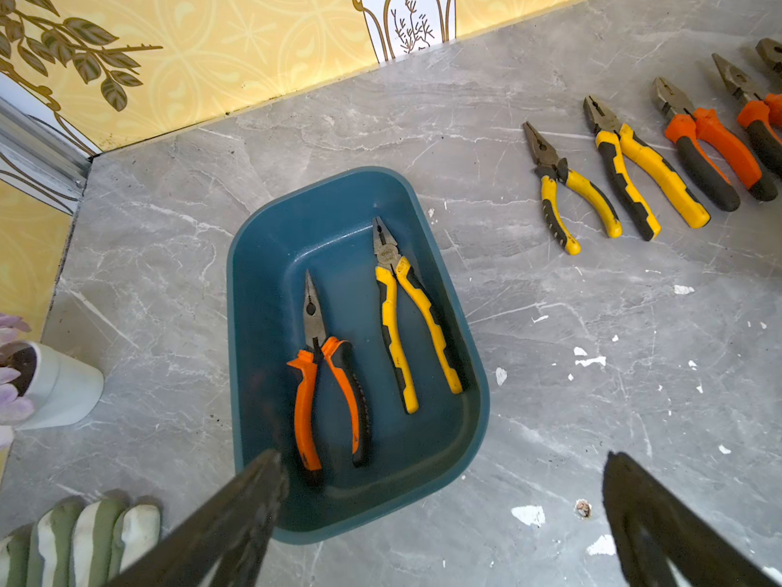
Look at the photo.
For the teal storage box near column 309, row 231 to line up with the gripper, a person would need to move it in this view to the right.
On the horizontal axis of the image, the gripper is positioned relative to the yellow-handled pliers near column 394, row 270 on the right.
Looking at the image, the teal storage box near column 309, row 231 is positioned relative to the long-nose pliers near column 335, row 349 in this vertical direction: up.
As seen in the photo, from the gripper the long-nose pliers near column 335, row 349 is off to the left.
